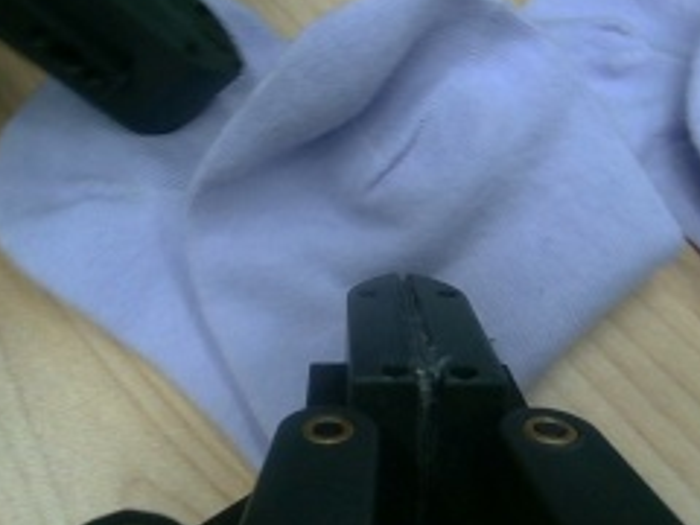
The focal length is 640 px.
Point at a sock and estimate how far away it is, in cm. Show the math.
Location: (371, 164)
Edge pixels: (72, 301), (619, 136)
Size in pixels = √((619 - 72)² + (301 - 136)²) = 571 px
Actual size ≈ 10.5 cm
Depth = focal length · actual size / size in pixels = 640 · 10.5 / 571 = 11.8 cm
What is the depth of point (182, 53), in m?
0.110
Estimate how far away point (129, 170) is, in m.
0.124
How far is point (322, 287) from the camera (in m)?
0.098
